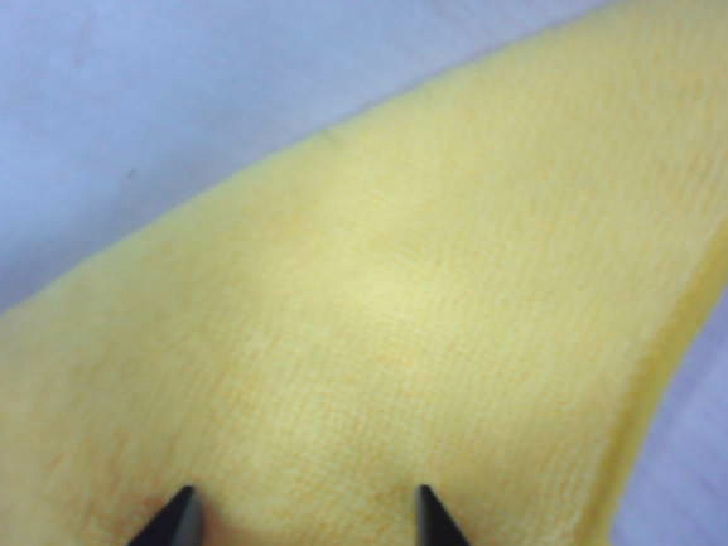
[request] Give the depth of the spot at (384, 68) relative to the camera.
[reply] 123 mm
[request] What's the depth to the spot at (278, 474)?
[reply] 120 mm
[request] Distance from the spot at (384, 68) to the spot at (223, 203)?
[reply] 46 mm
[request] Work out how far the spot at (347, 477) is from the camera's viewpoint.
[reply] 121 mm
[request] Judging from the image, how far is the spot at (148, 122) from the spot at (278, 474)?
[reply] 83 mm
